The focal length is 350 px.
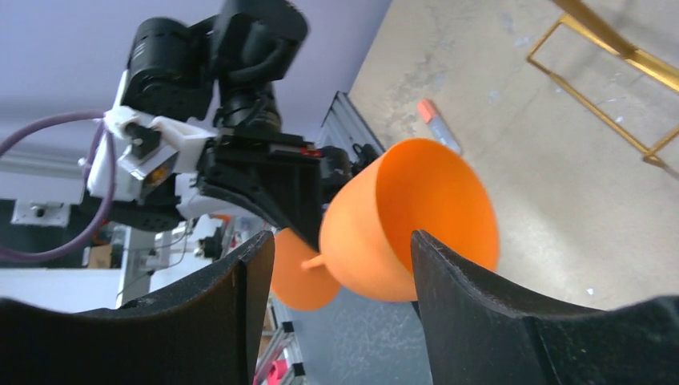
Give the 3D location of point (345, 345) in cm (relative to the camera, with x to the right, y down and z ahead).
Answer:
(-0.1, 28.1, 66.3)

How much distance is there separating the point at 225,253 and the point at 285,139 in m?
1.45

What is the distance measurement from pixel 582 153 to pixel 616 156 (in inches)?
1.19

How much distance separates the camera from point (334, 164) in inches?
20.73

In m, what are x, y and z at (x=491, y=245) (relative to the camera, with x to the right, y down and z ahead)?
(0.080, 0.026, 0.190)

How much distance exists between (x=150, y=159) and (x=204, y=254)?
1.54 m

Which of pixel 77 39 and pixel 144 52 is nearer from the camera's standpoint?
pixel 144 52

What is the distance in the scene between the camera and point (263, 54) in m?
0.30

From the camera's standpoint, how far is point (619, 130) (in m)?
0.32

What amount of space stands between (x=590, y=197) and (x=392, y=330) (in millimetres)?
344

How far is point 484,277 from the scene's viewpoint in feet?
0.30

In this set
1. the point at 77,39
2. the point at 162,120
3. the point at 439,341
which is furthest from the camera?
the point at 77,39

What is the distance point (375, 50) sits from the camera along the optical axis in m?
0.69

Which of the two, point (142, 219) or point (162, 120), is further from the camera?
point (142, 219)

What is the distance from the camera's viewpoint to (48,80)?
23.29 inches

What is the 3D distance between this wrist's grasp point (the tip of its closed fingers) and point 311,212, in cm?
16.6

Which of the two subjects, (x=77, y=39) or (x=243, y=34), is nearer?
(x=243, y=34)

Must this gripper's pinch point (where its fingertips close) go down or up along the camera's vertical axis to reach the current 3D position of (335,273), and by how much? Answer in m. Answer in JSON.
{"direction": "down", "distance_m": 0.030}

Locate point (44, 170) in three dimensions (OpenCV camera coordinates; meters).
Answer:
(-0.585, -0.054, 0.666)

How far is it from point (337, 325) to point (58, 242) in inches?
34.52

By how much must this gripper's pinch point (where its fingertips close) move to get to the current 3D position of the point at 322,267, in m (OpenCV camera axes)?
(-0.019, 0.044, 0.150)

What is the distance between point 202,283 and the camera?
87mm

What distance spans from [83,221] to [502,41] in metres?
1.18

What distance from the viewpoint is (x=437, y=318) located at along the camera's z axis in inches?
4.22

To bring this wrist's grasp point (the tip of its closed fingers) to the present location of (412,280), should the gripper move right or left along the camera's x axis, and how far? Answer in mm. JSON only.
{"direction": "right", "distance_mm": 33}

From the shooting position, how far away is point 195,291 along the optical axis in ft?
0.26

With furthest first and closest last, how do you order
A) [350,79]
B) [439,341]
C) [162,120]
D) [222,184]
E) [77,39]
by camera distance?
[350,79] → [77,39] → [222,184] → [162,120] → [439,341]
